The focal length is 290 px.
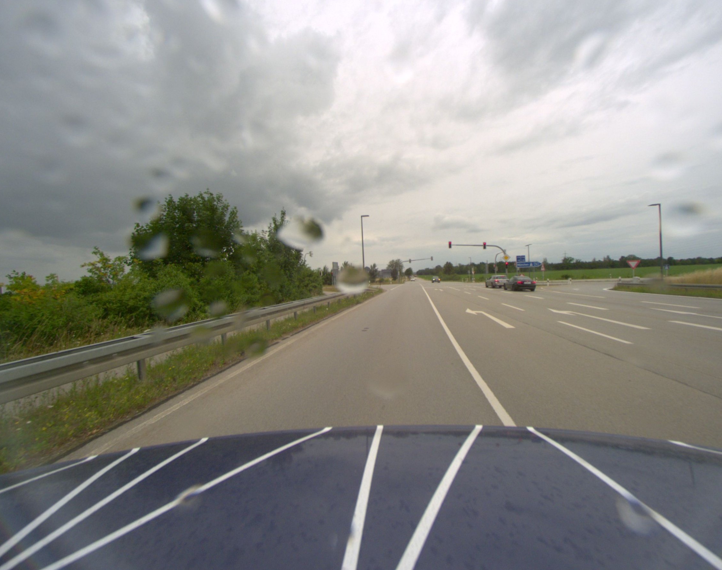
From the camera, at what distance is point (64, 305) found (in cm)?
761

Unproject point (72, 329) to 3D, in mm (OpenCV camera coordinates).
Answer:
(-7081, 1083, 7778)

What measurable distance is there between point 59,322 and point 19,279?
3156mm

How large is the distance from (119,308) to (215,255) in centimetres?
596

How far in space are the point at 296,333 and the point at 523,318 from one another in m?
8.12

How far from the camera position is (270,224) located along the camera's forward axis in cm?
2192

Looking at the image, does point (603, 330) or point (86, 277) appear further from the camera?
point (86, 277)

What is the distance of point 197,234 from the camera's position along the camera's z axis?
1451 centimetres

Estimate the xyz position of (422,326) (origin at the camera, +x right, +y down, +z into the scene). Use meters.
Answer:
(2.02, 1.35, 9.38)

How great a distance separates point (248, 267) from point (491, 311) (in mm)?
12730

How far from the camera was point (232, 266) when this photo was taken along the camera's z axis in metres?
15.4

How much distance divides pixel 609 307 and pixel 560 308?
2361 mm

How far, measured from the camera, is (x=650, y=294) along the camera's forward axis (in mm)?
20276

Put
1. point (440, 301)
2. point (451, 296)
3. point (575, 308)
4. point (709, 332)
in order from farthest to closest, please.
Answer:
point (451, 296)
point (440, 301)
point (575, 308)
point (709, 332)

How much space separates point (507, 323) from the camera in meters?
9.33

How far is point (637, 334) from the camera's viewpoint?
286 inches

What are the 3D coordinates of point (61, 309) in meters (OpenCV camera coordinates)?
(-7.41, 0.61, 7.85)

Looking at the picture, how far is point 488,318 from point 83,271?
13.5 meters

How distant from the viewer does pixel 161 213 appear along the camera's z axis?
13076mm

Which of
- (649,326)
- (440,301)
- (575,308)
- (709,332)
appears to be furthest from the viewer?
(440,301)

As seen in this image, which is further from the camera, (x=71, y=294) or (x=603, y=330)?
(x=71, y=294)

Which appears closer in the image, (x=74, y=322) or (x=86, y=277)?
(x=74, y=322)

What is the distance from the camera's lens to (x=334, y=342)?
24.8 feet
